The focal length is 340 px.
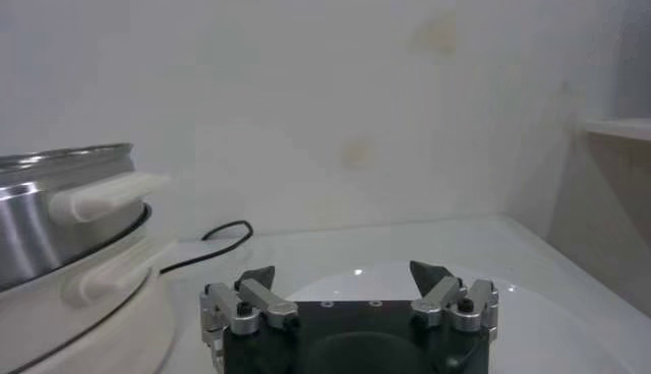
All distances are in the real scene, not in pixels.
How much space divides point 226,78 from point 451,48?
0.375 m

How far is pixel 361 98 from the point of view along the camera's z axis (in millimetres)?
567

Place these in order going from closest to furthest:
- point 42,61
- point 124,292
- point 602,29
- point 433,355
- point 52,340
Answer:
point 433,355, point 52,340, point 124,292, point 602,29, point 42,61

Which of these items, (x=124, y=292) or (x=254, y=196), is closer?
(x=124, y=292)

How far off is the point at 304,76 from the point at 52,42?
43.6cm

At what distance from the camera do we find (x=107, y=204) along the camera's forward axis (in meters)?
0.233

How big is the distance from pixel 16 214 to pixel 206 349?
0.743 feet

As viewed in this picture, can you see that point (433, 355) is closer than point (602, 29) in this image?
Yes

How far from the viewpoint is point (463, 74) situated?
54.9cm

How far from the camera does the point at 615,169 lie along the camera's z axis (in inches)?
22.90

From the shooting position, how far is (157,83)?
57.7 centimetres

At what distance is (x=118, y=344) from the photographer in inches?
11.10

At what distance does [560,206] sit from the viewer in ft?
1.991

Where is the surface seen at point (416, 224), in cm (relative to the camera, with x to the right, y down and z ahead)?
(16.2, 5.6, 61.4)

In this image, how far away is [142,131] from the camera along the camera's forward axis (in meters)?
0.604

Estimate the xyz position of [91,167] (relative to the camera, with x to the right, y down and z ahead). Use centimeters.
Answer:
(-18.9, -2.1, 26.5)

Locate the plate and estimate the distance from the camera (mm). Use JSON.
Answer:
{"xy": [570, 335], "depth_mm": 294}
